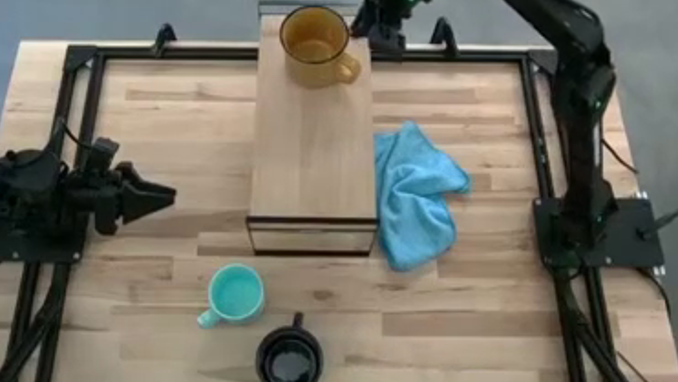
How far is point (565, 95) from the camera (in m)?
0.723
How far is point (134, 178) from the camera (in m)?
0.897
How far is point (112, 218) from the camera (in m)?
0.785
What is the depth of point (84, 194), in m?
0.838
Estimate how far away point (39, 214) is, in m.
0.914
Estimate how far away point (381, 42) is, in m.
0.772
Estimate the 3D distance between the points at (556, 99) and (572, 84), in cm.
3.4
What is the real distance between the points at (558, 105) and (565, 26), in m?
0.111
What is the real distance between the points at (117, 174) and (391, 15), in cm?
48.7
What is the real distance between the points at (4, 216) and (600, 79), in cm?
87.2
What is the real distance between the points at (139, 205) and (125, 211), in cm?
2.8
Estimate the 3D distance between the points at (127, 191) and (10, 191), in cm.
15.6
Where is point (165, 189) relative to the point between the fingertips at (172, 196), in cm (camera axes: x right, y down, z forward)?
-1.4, -1.0, 1.4
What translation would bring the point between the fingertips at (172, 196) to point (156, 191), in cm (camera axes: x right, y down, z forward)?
-2.9, -0.7, 1.5
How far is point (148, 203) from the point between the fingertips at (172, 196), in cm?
4.6
